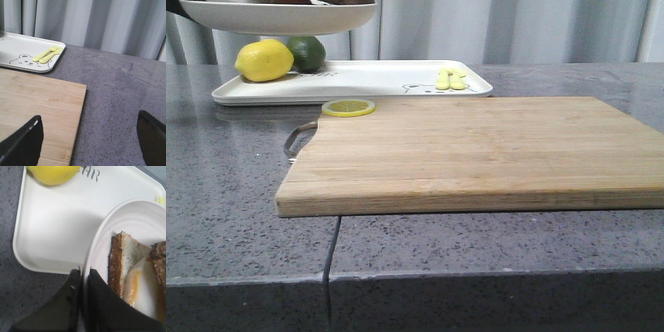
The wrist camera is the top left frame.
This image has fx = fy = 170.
Depth-wise, along the approach, the wooden cutting board at (24,104) lies in front of the fingers by 20 cm.
The horizontal offset in the image from the tool tip to the wooden cutting board at (24,104) is 13 cm to the left.
